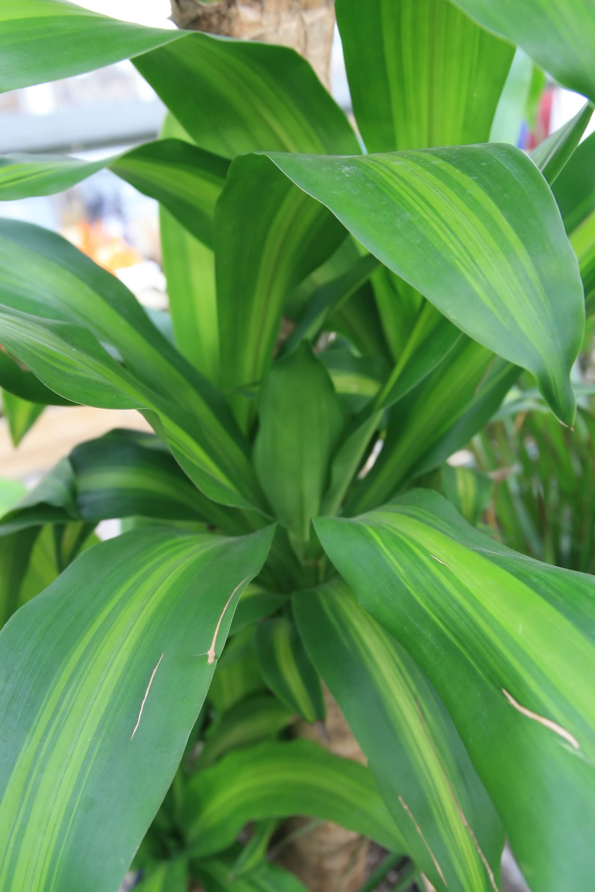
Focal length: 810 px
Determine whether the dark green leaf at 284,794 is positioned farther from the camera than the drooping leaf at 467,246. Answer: Yes.
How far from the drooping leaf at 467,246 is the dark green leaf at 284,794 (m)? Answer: About 0.492 m.
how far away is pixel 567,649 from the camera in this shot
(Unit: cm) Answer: About 38.0 cm.
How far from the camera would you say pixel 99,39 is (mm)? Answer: About 474 mm.
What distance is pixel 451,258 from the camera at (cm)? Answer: About 39.2 cm.
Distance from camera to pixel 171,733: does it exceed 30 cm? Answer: Yes.
